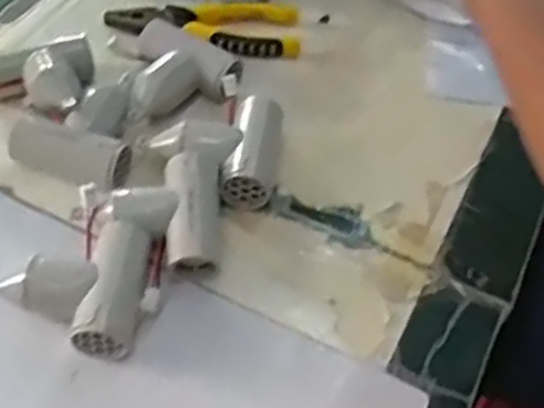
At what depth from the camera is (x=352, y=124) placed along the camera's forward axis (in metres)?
0.583

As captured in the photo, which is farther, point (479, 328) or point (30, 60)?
point (30, 60)

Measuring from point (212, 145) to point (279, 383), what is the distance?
0.513ft

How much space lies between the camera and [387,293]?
0.497 metres

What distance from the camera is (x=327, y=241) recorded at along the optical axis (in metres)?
0.521

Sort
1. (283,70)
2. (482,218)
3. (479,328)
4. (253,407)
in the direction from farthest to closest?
(283,70) → (482,218) → (479,328) → (253,407)

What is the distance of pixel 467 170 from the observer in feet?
1.851

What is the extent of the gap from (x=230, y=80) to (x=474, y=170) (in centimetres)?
18.3

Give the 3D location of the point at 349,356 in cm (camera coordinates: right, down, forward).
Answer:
(4.6, 8.9, 47.3)

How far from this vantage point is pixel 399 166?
0.562 meters

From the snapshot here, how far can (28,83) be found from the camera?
55.8cm

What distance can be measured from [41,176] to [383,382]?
26.0cm

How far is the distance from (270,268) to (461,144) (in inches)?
7.05

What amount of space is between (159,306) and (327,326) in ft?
0.332

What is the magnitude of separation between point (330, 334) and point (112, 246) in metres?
0.139

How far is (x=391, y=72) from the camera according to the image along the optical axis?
0.633 m

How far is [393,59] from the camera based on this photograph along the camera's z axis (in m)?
0.646

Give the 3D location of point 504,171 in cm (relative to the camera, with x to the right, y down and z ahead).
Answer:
(16.6, -2.3, 57.7)

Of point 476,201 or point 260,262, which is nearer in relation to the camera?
point 260,262

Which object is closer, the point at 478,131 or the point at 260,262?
the point at 260,262

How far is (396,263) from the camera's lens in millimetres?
510

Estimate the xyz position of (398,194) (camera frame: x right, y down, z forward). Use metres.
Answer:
(0.086, -0.007, 0.550)

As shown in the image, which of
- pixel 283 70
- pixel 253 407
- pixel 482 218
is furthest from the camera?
pixel 283 70
